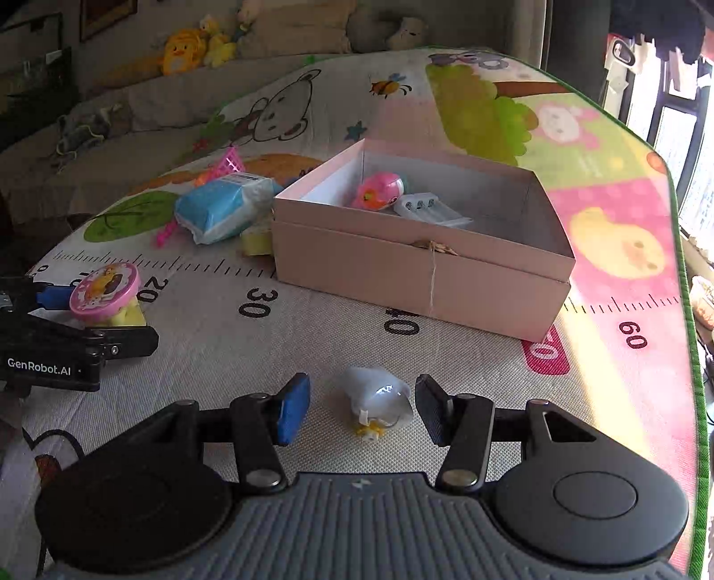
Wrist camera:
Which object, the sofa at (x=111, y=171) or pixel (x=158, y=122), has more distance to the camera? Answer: Pixel (x=158, y=122)
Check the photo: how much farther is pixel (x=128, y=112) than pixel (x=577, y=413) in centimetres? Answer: ~101.3 centimetres
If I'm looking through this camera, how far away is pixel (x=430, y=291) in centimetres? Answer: ~20.8 centimetres
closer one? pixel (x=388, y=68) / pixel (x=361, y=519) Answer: Pixel (x=361, y=519)
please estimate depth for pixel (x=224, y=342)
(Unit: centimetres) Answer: ~19.9 centimetres
